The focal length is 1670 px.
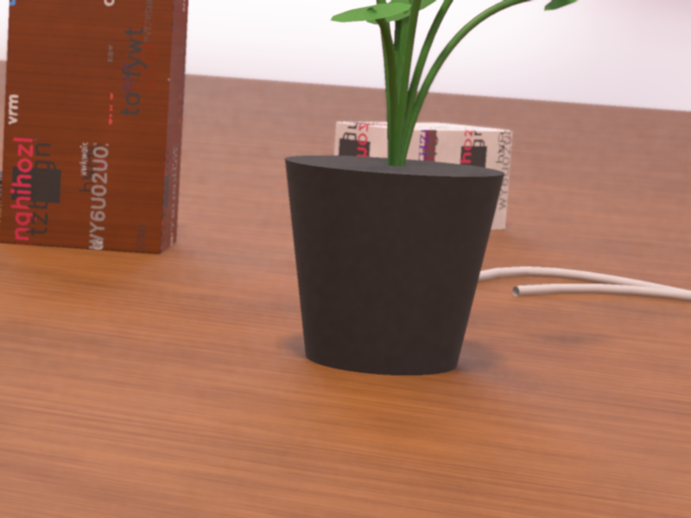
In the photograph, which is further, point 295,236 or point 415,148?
point 415,148

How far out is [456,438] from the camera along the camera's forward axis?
0.59 metres

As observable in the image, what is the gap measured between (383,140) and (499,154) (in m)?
0.11

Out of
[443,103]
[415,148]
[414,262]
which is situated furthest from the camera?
[443,103]

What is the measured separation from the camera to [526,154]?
2.33 m

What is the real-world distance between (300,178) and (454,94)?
4.74 meters

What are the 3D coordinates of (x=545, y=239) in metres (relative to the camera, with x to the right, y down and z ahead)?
(0.151, -0.015, 1.259)

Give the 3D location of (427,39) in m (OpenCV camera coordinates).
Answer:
(0.035, -0.094, 0.714)

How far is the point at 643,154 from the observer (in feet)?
8.29

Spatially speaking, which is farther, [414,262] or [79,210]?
[79,210]

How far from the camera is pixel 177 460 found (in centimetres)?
53.6

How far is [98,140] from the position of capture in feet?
3.36

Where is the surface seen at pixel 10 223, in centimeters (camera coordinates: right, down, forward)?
(-20.7, -2.2, 103.2)

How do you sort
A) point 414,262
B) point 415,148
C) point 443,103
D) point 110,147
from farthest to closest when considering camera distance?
point 443,103
point 415,148
point 110,147
point 414,262

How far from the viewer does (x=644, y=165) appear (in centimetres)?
226.9

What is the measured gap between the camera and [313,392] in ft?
2.15

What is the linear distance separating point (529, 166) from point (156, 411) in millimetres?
1531

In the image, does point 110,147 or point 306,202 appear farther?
point 110,147

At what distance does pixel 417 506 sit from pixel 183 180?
1083 millimetres

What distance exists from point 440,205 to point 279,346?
0.11 m

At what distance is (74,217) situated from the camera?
1029 mm

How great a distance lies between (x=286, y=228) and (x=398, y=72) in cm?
51.5

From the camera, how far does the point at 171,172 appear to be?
105.0 cm
